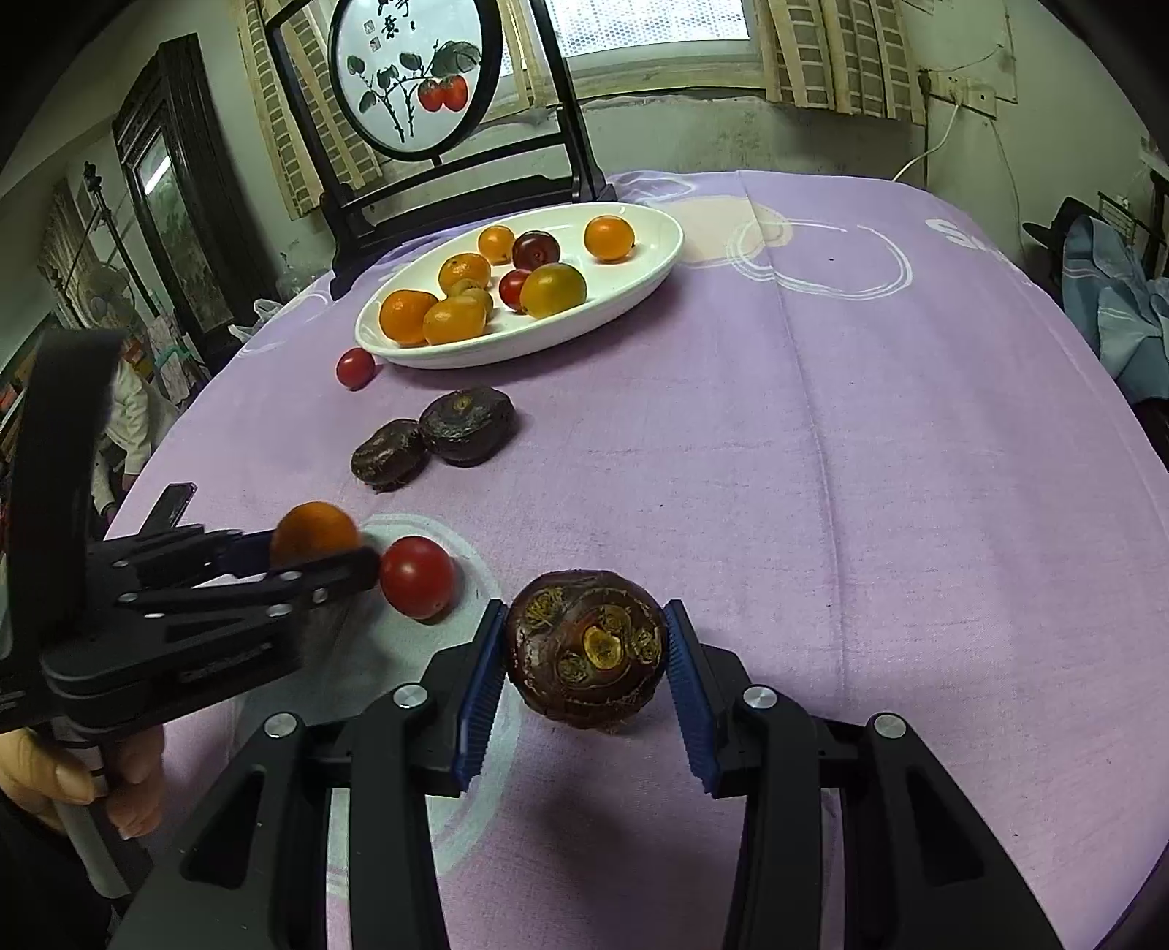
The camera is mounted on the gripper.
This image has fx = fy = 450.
The depth of the dark brown fruit located at (586, 634) relative to the white plate located at (651, 229), from the camera's perspective: closer.
the purple cloth located at (850, 440) is the destination; in depth from the camera, the dark brown fruit located at (586, 634) goes farther
If the robot picked up the purple cloth located at (850, 440), it would carry it to the dark brown fruit located at (586, 634) by moving it to the left in the frame.
To place the white plate located at (651, 229) at the purple cloth located at (850, 440), the robot would have to move it horizontally to the right in the image.
